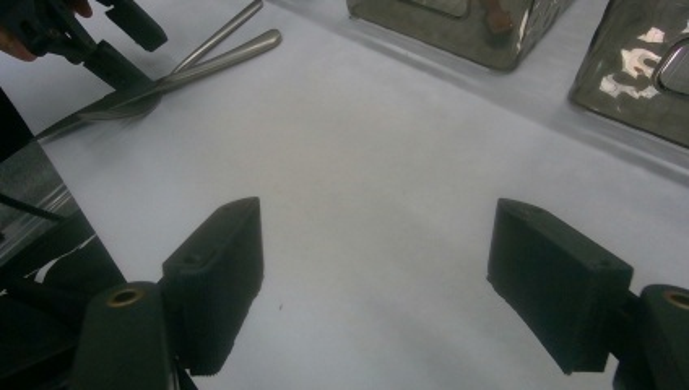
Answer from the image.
How far away from the viewer does the spot at pixel [571, 303] sit (m)?

0.071

How far away from the viewer does the spot at pixel [225, 142] sit (m)?

0.263

How far away from the viewer does the spot at pixel [356, 166] sit (m)?

0.228

How far away from the viewer does the spot at pixel [372, 192] sit (m)?

0.217

How far away from the viewer does the spot at pixel [678, 140] sit (m)?

0.188

How far away from the viewer does the spot at pixel [556, 239] sit (m)?

0.076

Work out how far the spot at pixel [111, 108] is from the camera's viewpoint. Answer in m.

0.296

So how far is the spot at pixel [571, 303] from the spot at pixel [556, 239] (m)?

0.013

